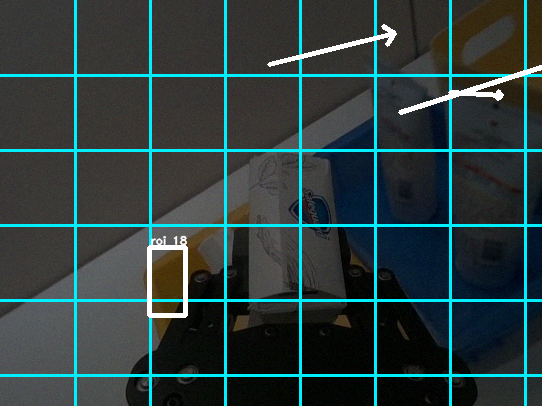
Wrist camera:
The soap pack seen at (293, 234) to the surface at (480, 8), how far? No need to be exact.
Around 38 centimetres.
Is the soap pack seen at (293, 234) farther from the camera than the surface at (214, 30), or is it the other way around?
The surface at (214, 30) is further.
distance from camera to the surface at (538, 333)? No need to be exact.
Somewhere near 30 centimetres.
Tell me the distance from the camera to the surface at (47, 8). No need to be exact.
About 37 centimetres from the camera.
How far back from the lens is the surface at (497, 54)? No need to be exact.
The depth is 42 centimetres.
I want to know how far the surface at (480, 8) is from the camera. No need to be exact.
Around 39 centimetres.
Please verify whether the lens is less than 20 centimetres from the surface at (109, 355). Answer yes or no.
No
